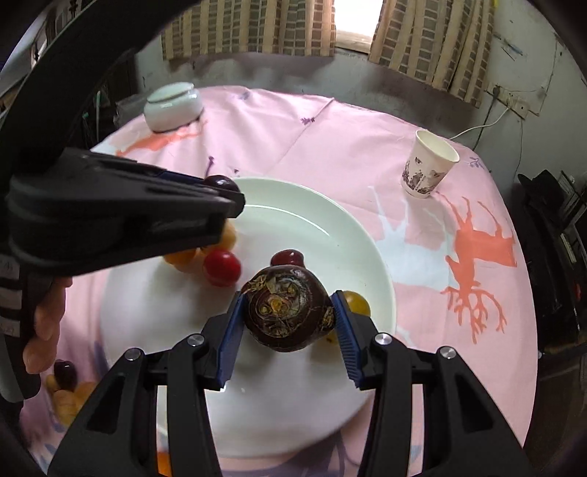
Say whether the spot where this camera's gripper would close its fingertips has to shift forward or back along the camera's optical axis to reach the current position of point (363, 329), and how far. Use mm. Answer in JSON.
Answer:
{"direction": "back", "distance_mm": 47}

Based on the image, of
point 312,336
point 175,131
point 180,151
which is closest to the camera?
point 312,336

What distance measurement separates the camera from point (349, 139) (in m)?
0.369

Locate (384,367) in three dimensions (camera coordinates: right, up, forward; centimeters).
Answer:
(3.0, -4.2, 6.0)

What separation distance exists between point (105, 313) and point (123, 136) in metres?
0.431

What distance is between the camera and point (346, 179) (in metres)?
0.301

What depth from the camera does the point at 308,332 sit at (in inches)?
3.90

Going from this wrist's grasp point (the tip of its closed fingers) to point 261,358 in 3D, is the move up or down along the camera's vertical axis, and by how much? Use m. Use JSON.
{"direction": "down", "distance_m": 0.057}

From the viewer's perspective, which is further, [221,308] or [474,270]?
[474,270]

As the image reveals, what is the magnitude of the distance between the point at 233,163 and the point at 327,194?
143 mm

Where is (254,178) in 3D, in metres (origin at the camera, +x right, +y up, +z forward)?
(-0.040, 0.067, 0.238)

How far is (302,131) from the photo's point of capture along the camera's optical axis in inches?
14.72

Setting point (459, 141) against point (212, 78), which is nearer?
point (459, 141)

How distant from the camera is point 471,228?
0.810ft

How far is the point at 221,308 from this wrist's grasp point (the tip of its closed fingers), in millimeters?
83

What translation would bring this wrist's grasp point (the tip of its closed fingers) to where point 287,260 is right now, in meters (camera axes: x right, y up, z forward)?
(-0.003, 0.020, 0.056)

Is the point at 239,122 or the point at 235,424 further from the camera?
the point at 239,122

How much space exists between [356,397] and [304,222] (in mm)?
168

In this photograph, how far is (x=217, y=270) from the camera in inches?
6.91

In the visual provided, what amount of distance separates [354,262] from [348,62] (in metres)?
0.933

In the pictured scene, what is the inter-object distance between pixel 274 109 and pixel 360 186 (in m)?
0.283

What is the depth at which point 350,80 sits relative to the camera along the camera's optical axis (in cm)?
76.7

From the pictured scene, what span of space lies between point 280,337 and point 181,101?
47.1 centimetres

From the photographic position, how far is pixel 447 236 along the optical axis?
0.784 ft

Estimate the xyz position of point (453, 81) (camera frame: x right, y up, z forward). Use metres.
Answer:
(0.586, 0.570, 0.493)

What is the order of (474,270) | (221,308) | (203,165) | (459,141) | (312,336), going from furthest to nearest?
(459,141), (203,165), (474,270), (221,308), (312,336)

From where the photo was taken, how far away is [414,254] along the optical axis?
0.225 m
